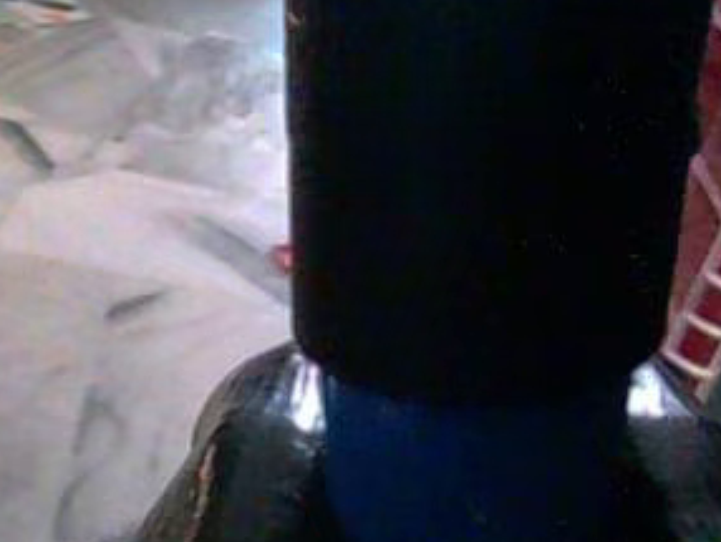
* **the blue handle at pixel <460, 540> z-depth (m):** 0.06
* **range the blue handle at pixel <460, 540> to the point at <717, 492> (m):** 0.02
* **3D distance between the point at <220, 457> and the point at <326, 540> (m):** 0.01
